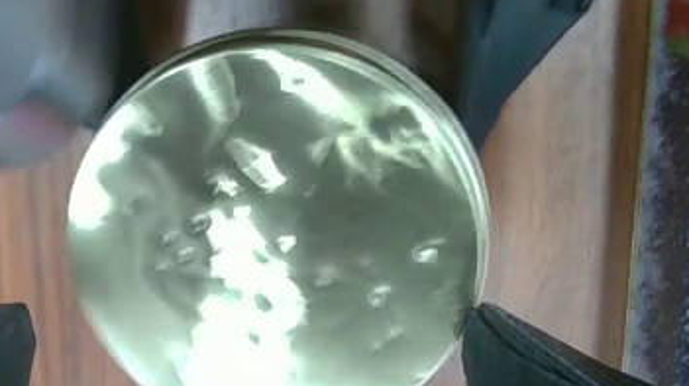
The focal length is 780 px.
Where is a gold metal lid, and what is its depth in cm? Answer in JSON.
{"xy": [279, 214], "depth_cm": 14.8}
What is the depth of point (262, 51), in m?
0.140
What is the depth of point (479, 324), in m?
0.138
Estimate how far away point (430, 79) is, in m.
0.203
